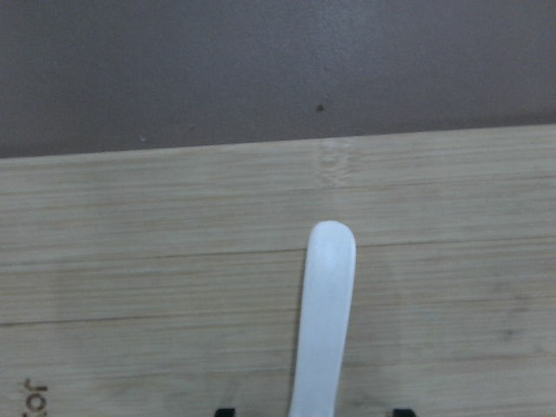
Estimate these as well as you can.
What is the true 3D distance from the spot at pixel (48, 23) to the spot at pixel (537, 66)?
Roughly 20.7cm.

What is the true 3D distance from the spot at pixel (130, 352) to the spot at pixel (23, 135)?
Roughly 10.1cm.

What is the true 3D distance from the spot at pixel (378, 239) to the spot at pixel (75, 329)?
Roughly 12.0cm.

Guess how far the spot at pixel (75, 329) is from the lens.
Roughly 15.3cm.

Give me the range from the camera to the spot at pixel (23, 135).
Roughly 17.0cm.

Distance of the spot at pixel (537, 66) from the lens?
Roughly 16.7cm.

